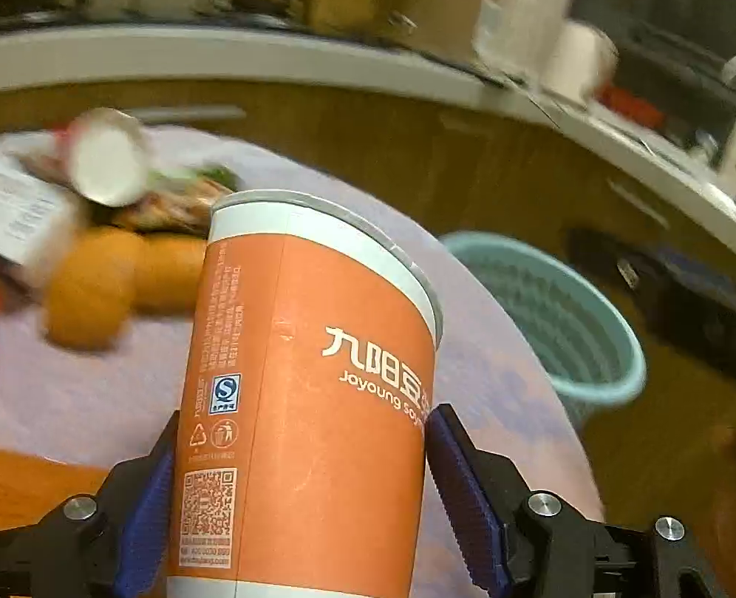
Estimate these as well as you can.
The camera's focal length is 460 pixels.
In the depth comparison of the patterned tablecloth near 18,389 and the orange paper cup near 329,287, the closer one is the orange paper cup.
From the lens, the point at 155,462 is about 8.6 cm away.
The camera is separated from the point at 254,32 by 47.3 cm.
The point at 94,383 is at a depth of 17.7 cm.
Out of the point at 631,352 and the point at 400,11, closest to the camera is the point at 631,352.
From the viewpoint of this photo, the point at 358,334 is 10.4 cm away.
